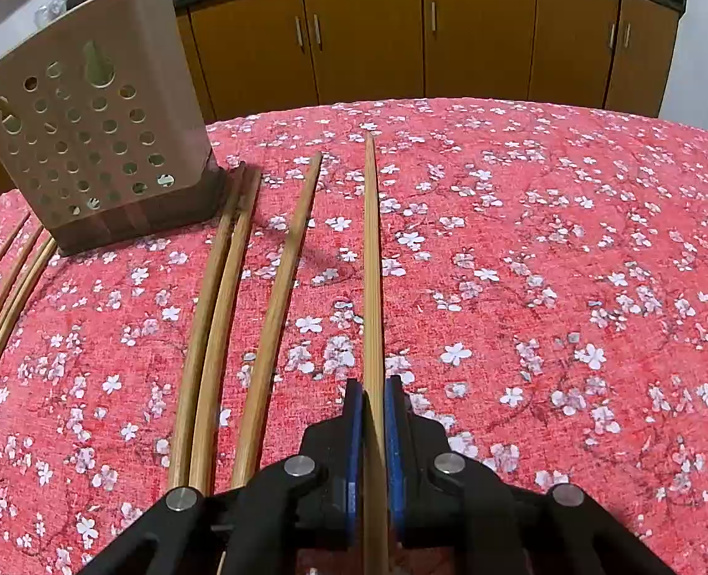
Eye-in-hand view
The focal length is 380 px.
- I want to know how far the point at [569, 456] is from the camera.
a. 21 centimetres
b. 11 centimetres
- b.
- I want to know how far the point at [101, 308] is from the camera.
a. 34 centimetres
b. 17 centimetres
c. 5 centimetres
d. 9 centimetres
- b.
- I want to know how far the point at [461, 267] is from the camera.
a. 70 centimetres
b. 34 centimetres
c. 17 centimetres
- c.
- I want to know how far the point at [575, 104] is from the camera.
a. 221 centimetres
b. 71 centimetres
c. 125 centimetres
d. 392 centimetres
- c.
